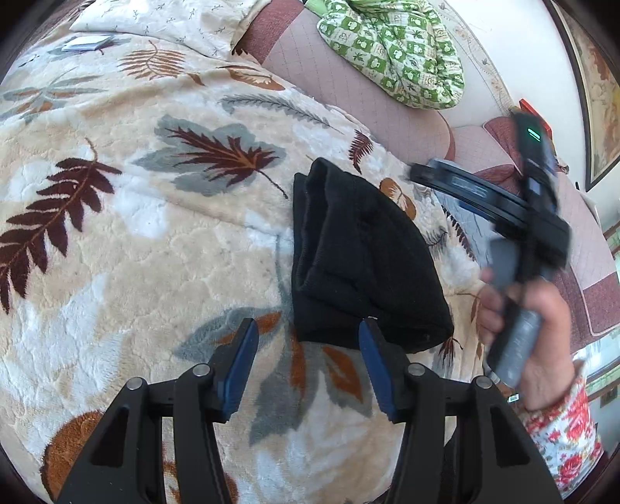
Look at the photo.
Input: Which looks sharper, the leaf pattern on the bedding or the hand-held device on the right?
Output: The leaf pattern looks sharper, as the device is blurred.
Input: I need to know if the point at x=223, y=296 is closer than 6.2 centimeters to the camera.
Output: Nope.
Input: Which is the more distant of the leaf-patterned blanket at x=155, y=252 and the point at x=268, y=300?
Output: The point at x=268, y=300.
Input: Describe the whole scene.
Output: A folded piece of black fabric lies on a cream cover printed with brown and grey leaves, with two dark gripper jaws in the foreground. On the right, a hand in a floral sleeve holds a blurry dark device. Pink upholstery and a green-and-white patterned bundle can be seen behind.
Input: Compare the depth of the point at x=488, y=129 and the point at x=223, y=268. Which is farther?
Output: The point at x=488, y=129, by depth.
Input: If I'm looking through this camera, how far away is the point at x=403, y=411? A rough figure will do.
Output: Depth: 6 centimeters.
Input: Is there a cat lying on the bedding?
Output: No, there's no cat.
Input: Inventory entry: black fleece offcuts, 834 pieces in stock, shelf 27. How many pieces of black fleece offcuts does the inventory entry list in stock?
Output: The entry lists 834 pieces in stock.
